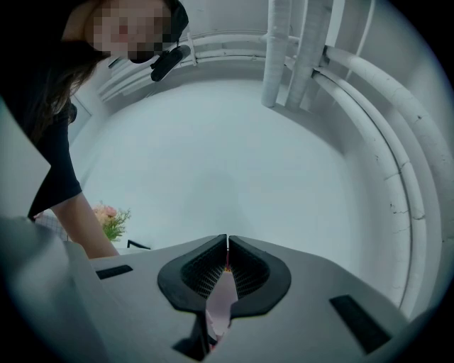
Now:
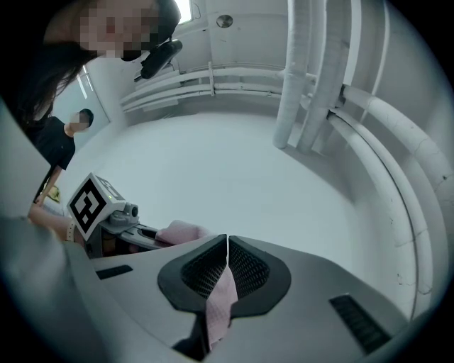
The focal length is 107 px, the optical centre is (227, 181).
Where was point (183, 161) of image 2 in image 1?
[177, 129]
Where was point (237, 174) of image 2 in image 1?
[231, 132]
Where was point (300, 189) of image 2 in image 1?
[291, 141]
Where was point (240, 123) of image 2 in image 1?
[227, 88]
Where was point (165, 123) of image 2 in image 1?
[150, 101]
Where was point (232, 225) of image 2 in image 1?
[233, 174]
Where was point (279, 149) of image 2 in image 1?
[268, 108]
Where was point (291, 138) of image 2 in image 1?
[279, 97]
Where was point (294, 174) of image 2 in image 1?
[284, 128]
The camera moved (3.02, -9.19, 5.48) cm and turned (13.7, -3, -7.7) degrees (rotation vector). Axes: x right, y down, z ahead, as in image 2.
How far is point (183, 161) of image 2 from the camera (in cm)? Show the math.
Match in image 1: (177, 129)
Lens distortion: too large to triangulate
Estimated depth ≈ 69.0 cm
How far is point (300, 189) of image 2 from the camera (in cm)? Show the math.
Match in image 1: (291, 141)
Lens distortion: too large to triangulate
Estimated depth ≈ 52.0 cm
